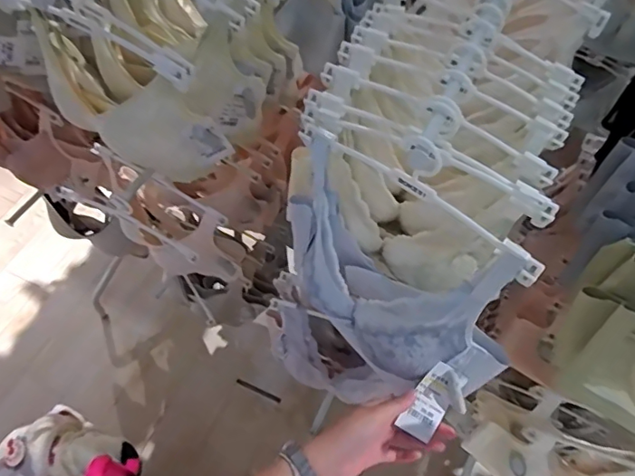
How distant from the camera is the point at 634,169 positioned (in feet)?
2.128

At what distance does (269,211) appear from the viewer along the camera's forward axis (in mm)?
1018

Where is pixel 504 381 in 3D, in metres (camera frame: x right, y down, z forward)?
(0.380, 0.292, 1.041)

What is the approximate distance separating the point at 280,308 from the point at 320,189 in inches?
11.03

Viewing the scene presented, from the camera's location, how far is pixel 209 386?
1560mm

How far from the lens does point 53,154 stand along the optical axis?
1019 millimetres

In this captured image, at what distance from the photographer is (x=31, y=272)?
5.529 feet

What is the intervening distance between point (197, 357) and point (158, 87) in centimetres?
114.8

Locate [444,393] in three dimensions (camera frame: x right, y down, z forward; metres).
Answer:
(0.144, 0.177, 0.583)

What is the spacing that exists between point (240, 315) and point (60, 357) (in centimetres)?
64.7

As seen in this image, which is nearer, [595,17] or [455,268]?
[455,268]

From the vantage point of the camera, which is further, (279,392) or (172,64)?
(279,392)

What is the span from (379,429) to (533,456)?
0.309 meters

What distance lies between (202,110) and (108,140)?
13.2 centimetres

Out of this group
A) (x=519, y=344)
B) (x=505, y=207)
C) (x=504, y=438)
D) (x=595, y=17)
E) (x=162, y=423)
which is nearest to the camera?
(x=505, y=207)

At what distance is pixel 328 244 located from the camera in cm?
56.8

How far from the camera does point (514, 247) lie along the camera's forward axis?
44.6 cm

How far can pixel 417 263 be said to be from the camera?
0.588 m

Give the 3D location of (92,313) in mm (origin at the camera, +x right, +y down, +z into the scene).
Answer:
(-697, 235, 1585)

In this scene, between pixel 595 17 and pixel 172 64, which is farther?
pixel 595 17

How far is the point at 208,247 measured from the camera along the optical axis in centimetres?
91.6

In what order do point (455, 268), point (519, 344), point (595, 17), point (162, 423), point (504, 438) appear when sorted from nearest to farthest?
point (455, 268) → point (595, 17) → point (504, 438) → point (519, 344) → point (162, 423)

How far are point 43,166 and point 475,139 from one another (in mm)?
850
